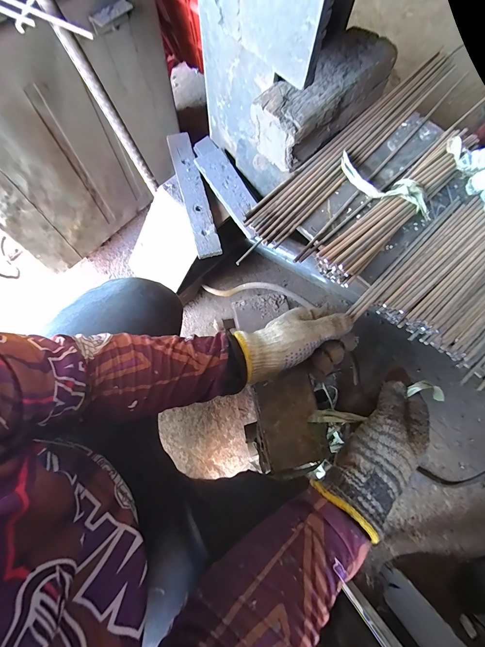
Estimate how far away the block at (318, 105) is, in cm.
44.6
